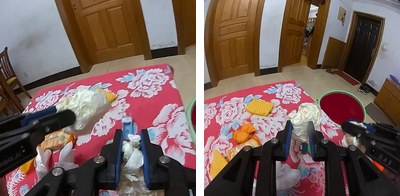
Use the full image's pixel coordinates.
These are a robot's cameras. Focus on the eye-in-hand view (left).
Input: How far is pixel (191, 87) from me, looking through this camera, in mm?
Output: About 989 millimetres.
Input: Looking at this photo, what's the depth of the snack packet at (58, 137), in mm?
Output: About 281 millimetres.
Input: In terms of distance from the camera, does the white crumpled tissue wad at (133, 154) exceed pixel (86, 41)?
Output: No.
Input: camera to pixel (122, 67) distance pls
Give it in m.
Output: About 1.698 metres.
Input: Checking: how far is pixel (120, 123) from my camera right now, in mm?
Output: About 277 millimetres.
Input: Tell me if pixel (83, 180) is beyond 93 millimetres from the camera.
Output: No.
